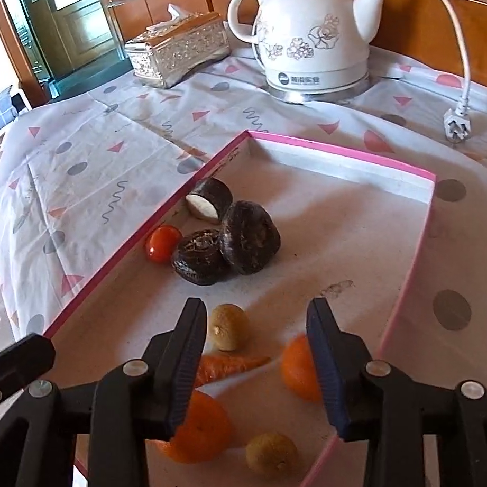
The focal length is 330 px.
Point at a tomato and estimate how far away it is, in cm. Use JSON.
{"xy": [161, 243], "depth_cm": 23.0}
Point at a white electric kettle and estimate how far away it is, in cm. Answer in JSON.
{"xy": [314, 33], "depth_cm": 32.8}
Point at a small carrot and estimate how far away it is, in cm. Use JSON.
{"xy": [214, 367], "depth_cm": 16.8}
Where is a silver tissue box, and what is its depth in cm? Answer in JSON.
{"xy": [173, 47], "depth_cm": 50.0}
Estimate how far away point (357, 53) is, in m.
0.353
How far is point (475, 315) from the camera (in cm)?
17.3
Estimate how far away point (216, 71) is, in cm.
53.0
